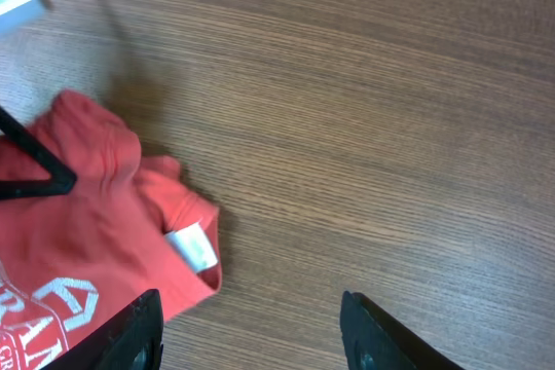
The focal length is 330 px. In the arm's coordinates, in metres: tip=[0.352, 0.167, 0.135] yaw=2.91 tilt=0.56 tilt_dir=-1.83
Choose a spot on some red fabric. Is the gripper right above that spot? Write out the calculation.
Red fabric: at (46, 261)
Where the gripper would land: (255, 259)
Error right in the picture ≈ -0.136 m
Error up in the picture ≈ -0.001 m
Picture right, in the arm's axes = (cos(yaw), sin(yaw)) = (cos(2.91), sin(2.91)) = (-0.973, 0.230)
Picture up, in the arm's axes = (-sin(yaw), cos(yaw)) = (-0.230, -0.973)
Move = error right × picture right + error up × picture up = -0.136 × (-0.973, 0.230) + (-0.001) × (-0.230, -0.973) = (0.133, -0.030) m
Target = tip + move = (0.352, 0.167) + (0.133, -0.030) = (0.485, 0.137) m
Distance to move = √(0.133² + (-0.030)²) = 0.136 m
Lined up (within 0.02 m)? 0.136 ≥ 0.02, so no
